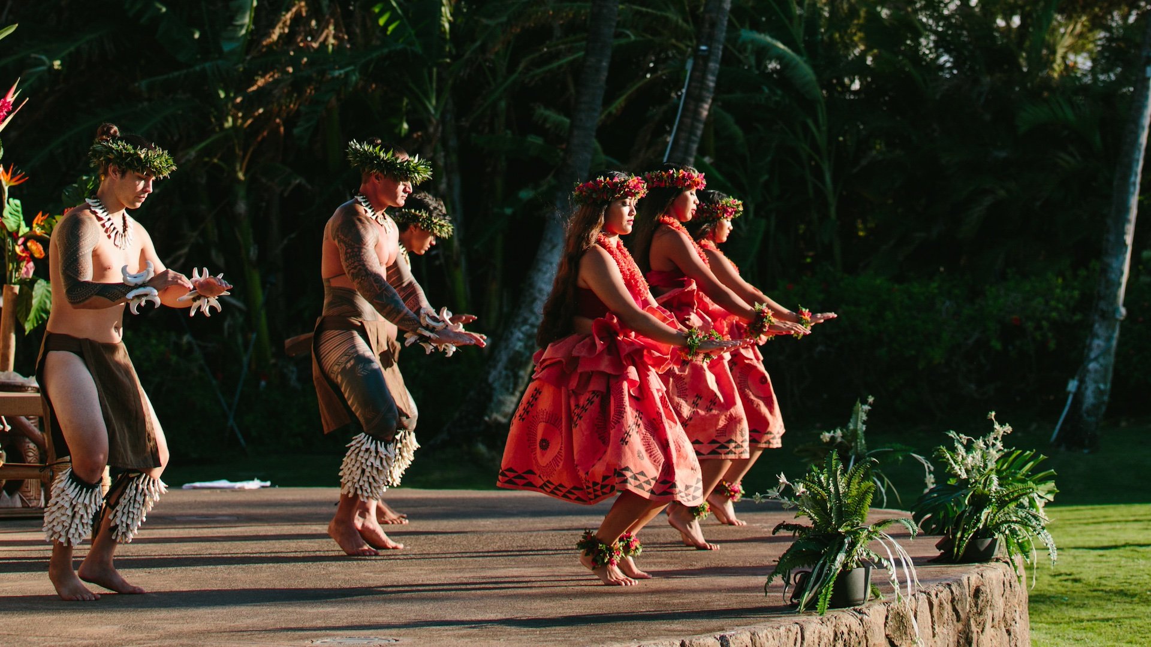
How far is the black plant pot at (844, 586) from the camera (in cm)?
816.4
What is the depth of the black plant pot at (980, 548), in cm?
1008.6
